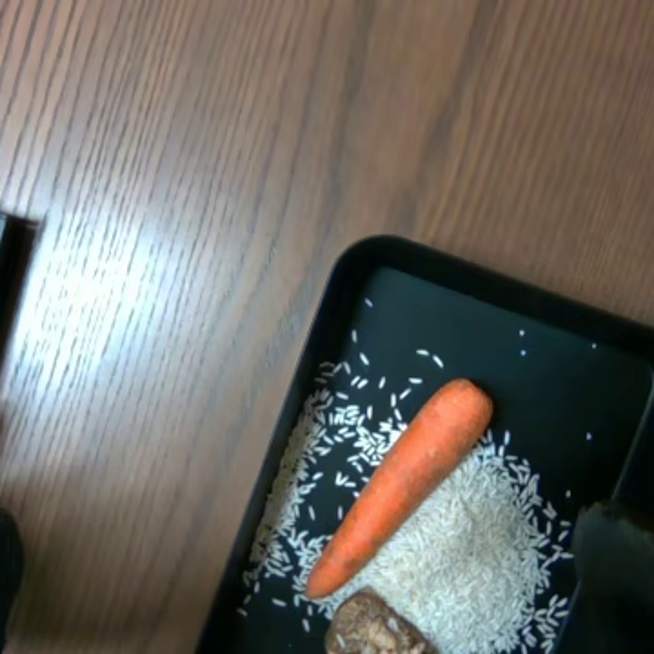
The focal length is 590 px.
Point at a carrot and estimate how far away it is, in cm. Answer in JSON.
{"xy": [449, 424], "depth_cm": 27.8}
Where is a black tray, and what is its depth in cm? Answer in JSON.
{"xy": [607, 389], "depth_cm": 29.8}
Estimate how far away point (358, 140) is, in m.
0.30
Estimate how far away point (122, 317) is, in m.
0.31
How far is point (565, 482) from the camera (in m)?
0.30
